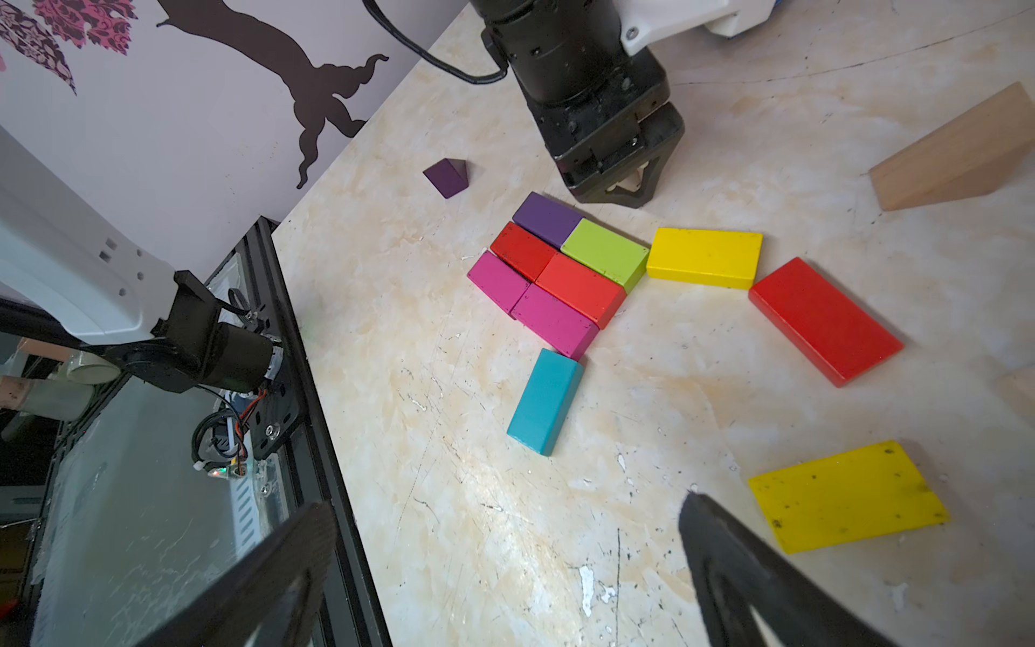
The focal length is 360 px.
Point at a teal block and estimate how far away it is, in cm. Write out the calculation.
Location: (537, 421)
Endpoints: (523, 393), (567, 411)
Span in the image = sqrt((567 - 523)^2 + (411 - 393)^2) = 48 px
Real span: about 3.2 cm
Distance from the camera = focal length * real span / span in the image = 360 * 3.2 / 48 = 24.0 cm
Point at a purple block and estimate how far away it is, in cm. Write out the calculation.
Location: (544, 217)
Endpoints: (536, 235), (557, 202)
Span in the image = sqrt((557 - 536)^2 + (235 - 202)^2) = 39 px
Real span: about 3.2 cm
Distance from the camera = focal length * real span / span in the image = 360 * 3.2 / 39 = 29.5 cm
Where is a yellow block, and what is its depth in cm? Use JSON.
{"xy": [857, 495], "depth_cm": 15.9}
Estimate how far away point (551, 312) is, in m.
0.267
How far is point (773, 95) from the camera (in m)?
0.263
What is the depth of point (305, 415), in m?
0.376
